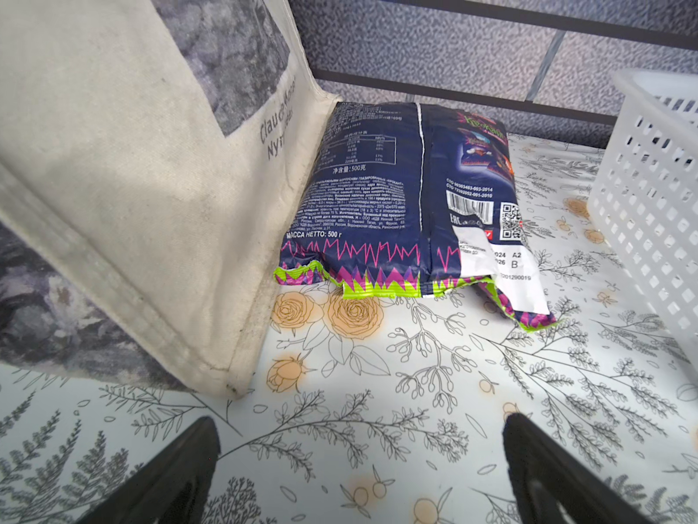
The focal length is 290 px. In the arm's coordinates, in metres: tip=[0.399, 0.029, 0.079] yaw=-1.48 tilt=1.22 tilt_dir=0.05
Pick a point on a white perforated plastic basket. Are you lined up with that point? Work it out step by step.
White perforated plastic basket: pixel (679, 202)
Where the gripper would land if lowered vertically: (344, 468)
Offset right in the picture ≈ 0.207 m
Offset up in the picture ≈ 0.123 m
Picture right, in the arm's axes = (cos(yaw), sin(yaw)) = (cos(-1.48), sin(-1.48)) = (0.091, -0.996)
Picture up, in the arm's axes = (-sin(yaw), cos(yaw)) = (0.996, 0.091)
Move = offset right * picture right + offset up * picture up = 0.207 * (0.091, -0.996) + 0.123 * (0.996, 0.091) = (0.141, -0.195) m
Goal = tip + move = (0.399, 0.029) + (0.141, -0.195) = (0.540, -0.166) m
Length of the move = sqrt(0.141^2 + (-0.195)^2) = 0.241 m
Lined up (within 0.02 m)? 0.241 >= 0.02, so no
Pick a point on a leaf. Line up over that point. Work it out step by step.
Leaf: pixel (374, 366)
Where the gripper would land if lowered vertically: (344, 468)
Offset right in the picture ≈ 0.016 m
Offset up in the picture ≈ 0.048 m
Picture right, in the arm's axes = (cos(yaw), sin(yaw)) = (cos(-1.48), sin(-1.48)) = (0.091, -0.996)
Picture up, in the arm's axes = (-sin(yaw), cos(yaw)) = (0.996, 0.091)
Move = offset right * picture right + offset up * picture up = 0.016 * (0.091, -0.996) + 0.048 * (0.996, 0.091) = (0.049, -0.012) m
Goal = tip + move = (0.399, 0.029) + (0.049, -0.012) = (0.448, 0.017) m
Length of the move = sqrt(0.049^2 + (-0.012)^2) = 0.050 m
Lined up already (within 0.02 m)? 0.050 >= 0.02, so no
